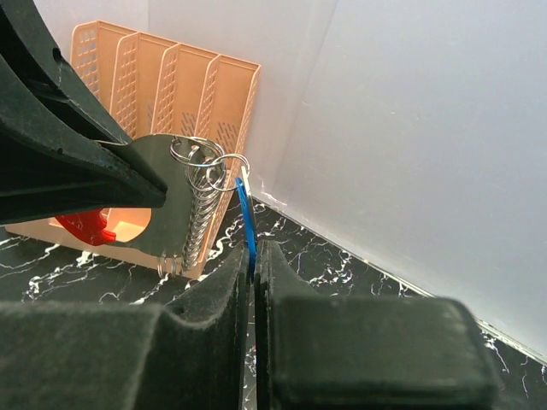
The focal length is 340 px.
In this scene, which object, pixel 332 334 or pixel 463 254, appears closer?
pixel 332 334

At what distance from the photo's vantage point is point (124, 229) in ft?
1.86

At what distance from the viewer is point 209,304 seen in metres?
0.08

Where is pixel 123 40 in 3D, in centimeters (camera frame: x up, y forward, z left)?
(29.8, 59.1, 26.7)

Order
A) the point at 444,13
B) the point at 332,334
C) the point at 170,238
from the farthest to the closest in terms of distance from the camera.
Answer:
the point at 444,13 → the point at 170,238 → the point at 332,334

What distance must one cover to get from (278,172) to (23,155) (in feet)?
2.06

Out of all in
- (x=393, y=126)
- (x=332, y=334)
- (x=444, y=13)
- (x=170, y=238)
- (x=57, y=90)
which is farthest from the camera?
(x=393, y=126)

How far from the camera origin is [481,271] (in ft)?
1.98

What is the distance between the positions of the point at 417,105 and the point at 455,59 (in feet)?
0.28

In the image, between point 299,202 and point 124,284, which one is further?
point 299,202

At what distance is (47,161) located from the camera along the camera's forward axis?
0.444 ft

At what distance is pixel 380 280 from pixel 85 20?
0.76 meters

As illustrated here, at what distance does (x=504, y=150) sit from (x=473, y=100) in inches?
3.64

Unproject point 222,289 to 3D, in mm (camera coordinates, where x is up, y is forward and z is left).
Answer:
(-22, 91, 14)

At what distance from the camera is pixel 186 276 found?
1.799ft

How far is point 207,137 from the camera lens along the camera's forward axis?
2.386ft

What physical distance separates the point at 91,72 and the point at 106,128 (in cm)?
61.8

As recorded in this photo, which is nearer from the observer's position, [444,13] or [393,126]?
[444,13]

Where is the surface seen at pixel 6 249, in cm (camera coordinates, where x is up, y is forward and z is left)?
(-6.4, 51.3, 41.4)

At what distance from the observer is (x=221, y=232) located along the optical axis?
65.4 centimetres

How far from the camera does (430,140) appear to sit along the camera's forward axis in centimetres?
56.8

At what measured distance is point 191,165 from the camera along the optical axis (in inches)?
6.11

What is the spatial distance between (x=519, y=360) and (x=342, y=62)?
0.60m
